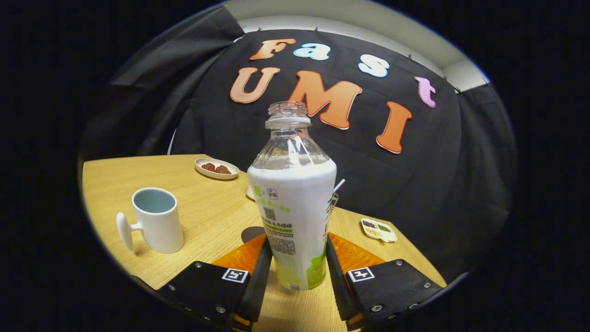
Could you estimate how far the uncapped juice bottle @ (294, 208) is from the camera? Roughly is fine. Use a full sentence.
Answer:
The photo places the uncapped juice bottle @ (294, 208) at a depth of 8 centimetres.
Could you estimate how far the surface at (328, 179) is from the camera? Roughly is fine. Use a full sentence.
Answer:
The photo places the surface at (328, 179) at a depth of 9 centimetres.
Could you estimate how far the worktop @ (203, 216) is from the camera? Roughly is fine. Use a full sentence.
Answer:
The photo places the worktop @ (203, 216) at a depth of 26 centimetres.
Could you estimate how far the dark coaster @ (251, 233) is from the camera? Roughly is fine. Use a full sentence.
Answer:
The photo places the dark coaster @ (251, 233) at a depth of 27 centimetres.
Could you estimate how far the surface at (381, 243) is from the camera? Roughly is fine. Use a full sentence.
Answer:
The photo places the surface at (381, 243) at a depth of 38 centimetres.
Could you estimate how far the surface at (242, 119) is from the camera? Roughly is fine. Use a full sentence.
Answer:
The photo places the surface at (242, 119) at a depth of 72 centimetres.
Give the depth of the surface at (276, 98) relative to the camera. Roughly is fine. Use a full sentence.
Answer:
The distance from the camera to the surface at (276, 98) is 66 centimetres.
